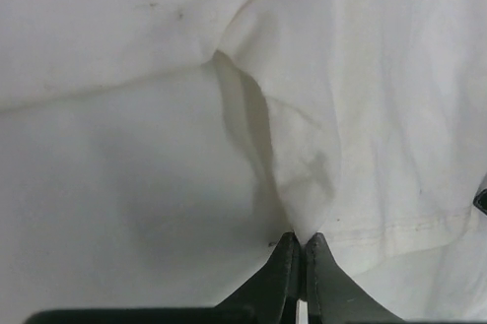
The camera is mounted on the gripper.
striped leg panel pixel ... not in this picture
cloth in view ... true
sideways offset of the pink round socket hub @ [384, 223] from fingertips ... can't see any pink round socket hub
